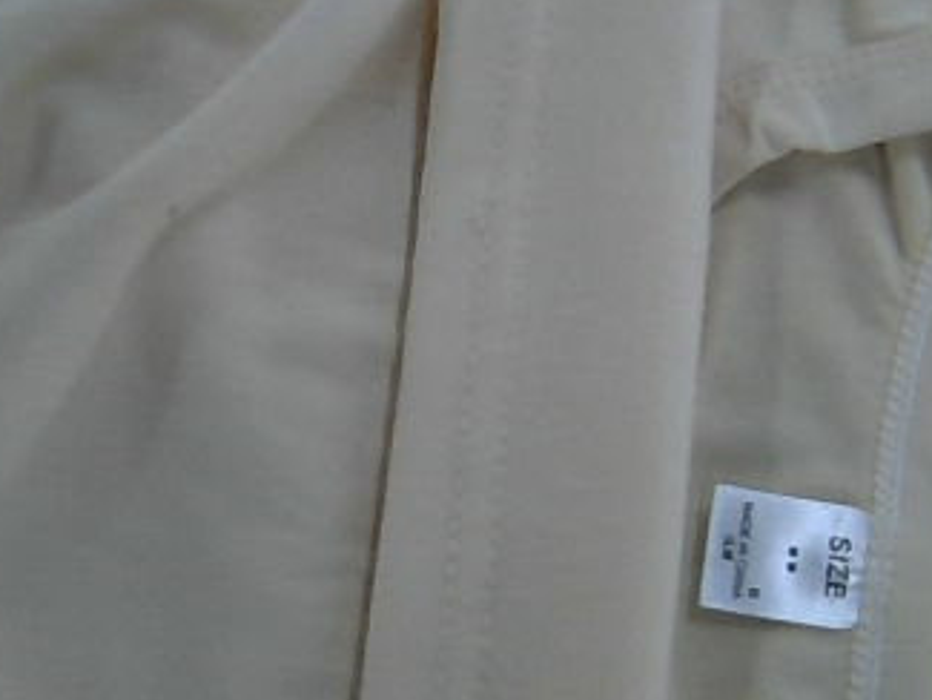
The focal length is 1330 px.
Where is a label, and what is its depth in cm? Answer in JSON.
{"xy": [787, 557], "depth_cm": 21.8}
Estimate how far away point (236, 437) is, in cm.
22.1
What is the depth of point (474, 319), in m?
0.223
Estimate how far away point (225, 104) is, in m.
0.234
